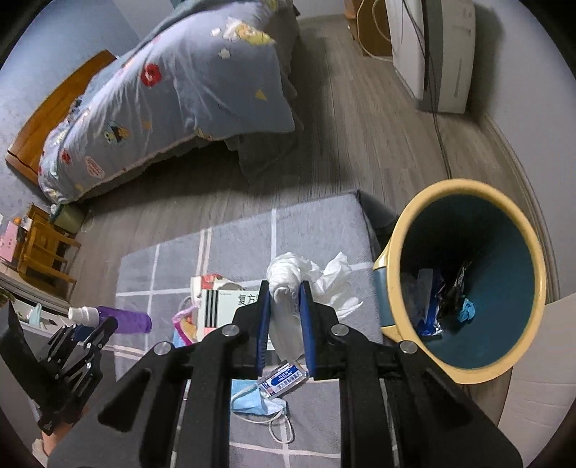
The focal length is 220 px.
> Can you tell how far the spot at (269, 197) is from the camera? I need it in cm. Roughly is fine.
65 centimeters
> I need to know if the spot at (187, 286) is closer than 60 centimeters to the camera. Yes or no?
yes
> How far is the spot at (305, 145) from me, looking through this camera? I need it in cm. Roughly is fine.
71 centimeters
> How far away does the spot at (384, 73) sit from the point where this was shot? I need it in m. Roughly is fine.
0.80 meters
